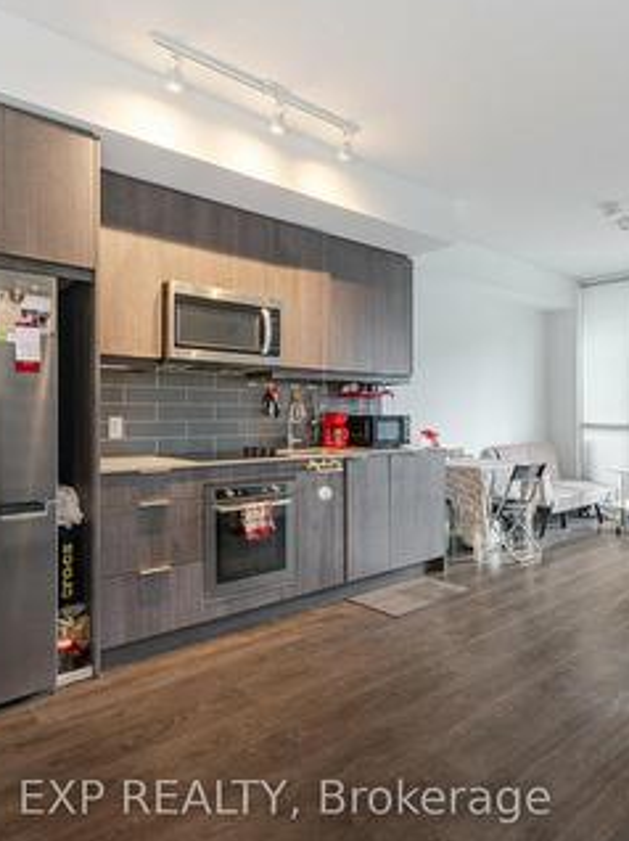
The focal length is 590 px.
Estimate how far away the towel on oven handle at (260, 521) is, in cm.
342.8
